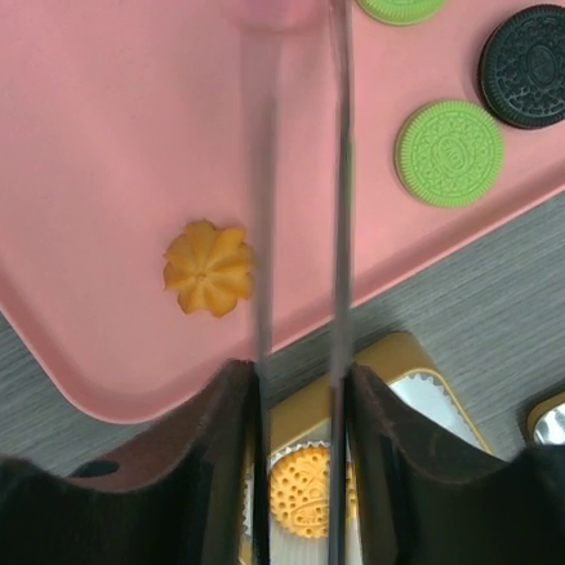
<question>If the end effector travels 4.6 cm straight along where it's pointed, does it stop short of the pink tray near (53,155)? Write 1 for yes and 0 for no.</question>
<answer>1</answer>
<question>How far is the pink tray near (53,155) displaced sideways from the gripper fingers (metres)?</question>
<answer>0.108 m left</answer>
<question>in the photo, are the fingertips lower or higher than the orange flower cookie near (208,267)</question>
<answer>lower</answer>
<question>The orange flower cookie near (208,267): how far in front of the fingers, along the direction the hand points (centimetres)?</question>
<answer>around 7.4 cm</answer>
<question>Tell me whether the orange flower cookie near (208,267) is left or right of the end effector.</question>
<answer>left</answer>
